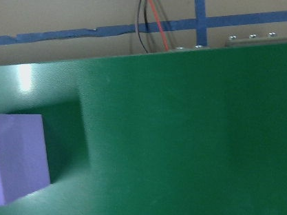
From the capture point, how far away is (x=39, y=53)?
13.56 inches

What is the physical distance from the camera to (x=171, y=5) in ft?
1.046

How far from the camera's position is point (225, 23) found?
30.8 cm

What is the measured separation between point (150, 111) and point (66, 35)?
14.8cm

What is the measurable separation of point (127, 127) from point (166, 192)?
59 millimetres

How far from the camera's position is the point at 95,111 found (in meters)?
0.255

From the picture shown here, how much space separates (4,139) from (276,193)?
0.653 feet

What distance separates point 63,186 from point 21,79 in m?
0.094

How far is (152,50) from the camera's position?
321 millimetres

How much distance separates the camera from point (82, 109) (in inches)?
10.10

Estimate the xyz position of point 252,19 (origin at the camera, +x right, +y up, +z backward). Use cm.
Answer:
(10.3, 8.3, -30.3)

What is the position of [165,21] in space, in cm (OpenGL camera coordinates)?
(2.2, 8.6, -32.0)

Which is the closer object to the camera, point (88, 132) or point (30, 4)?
point (88, 132)

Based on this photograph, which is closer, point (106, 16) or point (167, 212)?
point (167, 212)

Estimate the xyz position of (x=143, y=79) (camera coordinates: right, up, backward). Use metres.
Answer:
(0.000, 0.022, -0.248)

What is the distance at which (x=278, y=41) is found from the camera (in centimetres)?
29.5

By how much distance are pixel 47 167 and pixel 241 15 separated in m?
0.224

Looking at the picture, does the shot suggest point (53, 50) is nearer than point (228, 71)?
No

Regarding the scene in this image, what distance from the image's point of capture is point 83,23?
336 millimetres

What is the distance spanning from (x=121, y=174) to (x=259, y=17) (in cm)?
19.5

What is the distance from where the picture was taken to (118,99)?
25.2 centimetres
